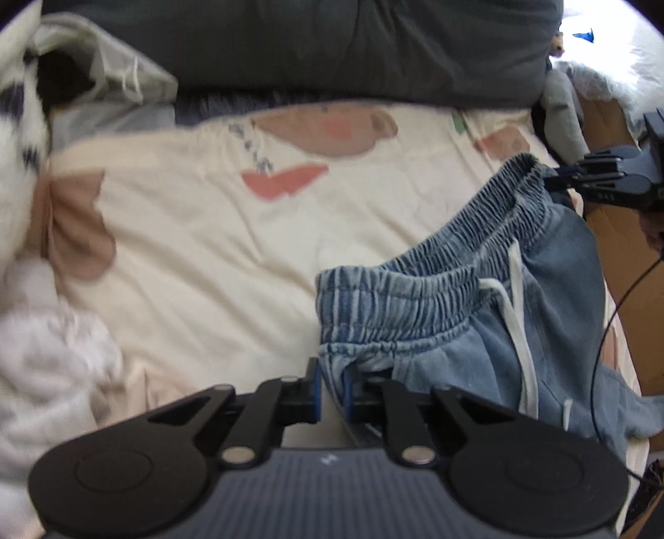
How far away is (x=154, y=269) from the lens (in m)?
0.204

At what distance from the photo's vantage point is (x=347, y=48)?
0.967ft

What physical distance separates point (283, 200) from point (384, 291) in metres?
0.166

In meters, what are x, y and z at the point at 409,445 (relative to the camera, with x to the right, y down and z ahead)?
(0.018, 0.034, 0.061)

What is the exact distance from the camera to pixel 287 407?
3.53 inches

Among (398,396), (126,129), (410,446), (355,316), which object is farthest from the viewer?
(126,129)

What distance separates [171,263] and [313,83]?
294 millimetres

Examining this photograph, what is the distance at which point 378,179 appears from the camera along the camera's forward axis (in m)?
0.325

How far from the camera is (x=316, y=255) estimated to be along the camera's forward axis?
26.7 cm

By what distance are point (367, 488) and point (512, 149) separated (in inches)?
24.07

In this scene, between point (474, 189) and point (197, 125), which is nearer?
point (197, 125)

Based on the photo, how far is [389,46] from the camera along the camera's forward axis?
0.307 metres

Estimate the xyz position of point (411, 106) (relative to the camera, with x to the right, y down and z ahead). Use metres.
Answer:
(0.128, -0.287, 0.408)

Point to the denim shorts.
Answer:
(477,298)

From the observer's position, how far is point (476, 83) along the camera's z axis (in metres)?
0.388

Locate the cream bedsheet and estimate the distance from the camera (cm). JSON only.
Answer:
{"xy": [199, 248], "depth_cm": 22.1}

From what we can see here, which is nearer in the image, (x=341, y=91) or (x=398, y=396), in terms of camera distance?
(x=398, y=396)

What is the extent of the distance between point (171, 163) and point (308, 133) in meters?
0.157

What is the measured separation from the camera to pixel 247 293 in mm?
223
